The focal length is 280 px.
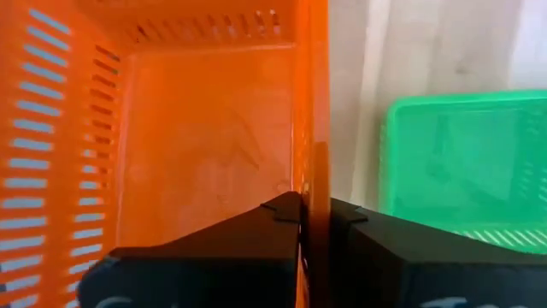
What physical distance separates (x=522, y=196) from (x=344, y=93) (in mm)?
138

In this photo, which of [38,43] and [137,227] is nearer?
[38,43]

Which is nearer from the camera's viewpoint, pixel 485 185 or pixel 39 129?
pixel 39 129

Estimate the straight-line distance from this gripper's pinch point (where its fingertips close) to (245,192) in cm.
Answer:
7.1

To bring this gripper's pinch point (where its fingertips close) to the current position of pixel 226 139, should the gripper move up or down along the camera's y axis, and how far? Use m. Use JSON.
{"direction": "up", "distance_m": 0.029}

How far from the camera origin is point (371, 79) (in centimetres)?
16.9

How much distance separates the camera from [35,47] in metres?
0.145

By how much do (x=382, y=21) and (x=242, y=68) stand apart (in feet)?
0.291

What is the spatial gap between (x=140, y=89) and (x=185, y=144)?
0.050m

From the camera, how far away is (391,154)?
0.572 feet

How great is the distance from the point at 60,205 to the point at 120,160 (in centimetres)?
4.3

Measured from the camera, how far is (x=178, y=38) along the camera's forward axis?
6.87 inches

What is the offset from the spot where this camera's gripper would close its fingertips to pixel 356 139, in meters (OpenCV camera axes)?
(0.042, -0.030, 0.068)

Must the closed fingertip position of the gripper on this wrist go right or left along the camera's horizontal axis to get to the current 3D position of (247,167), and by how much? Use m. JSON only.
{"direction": "left", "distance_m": 0.028}

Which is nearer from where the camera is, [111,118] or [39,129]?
[39,129]

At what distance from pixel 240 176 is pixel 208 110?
4.8 centimetres

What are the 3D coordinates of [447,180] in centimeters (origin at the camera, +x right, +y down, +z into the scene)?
(11.5, 1.6, 18.5)

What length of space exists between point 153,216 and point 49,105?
0.086 meters

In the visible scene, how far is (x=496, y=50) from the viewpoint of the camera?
0.526 ft

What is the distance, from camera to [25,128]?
0.467 ft

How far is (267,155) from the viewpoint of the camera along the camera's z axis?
174mm

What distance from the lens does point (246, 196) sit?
6.86 inches

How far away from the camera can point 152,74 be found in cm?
18.6

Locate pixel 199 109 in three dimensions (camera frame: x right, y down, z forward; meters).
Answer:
(-0.050, -0.031, 0.181)

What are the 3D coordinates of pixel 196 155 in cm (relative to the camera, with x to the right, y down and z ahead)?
(-5.2, 0.0, 18.0)
